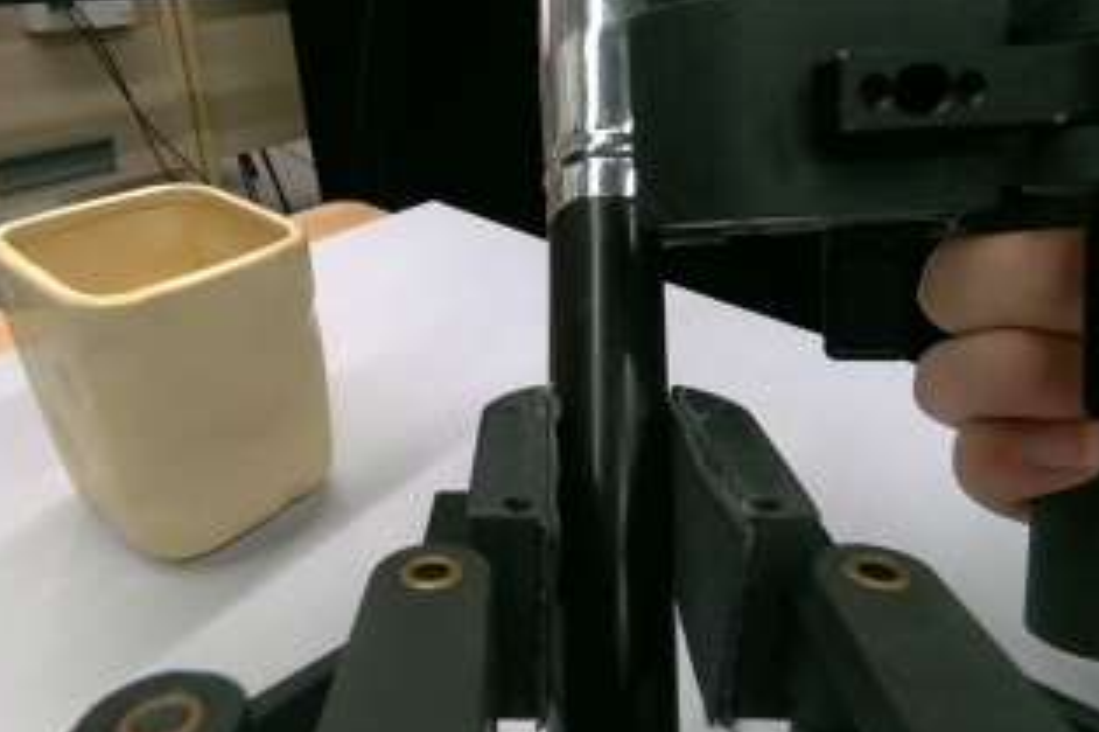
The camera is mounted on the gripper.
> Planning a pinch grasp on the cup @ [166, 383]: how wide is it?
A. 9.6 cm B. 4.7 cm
A
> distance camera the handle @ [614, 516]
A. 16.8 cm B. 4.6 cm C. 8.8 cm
C
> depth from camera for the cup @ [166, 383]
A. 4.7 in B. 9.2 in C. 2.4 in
B
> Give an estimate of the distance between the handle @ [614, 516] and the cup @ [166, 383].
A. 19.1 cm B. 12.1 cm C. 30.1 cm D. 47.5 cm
A
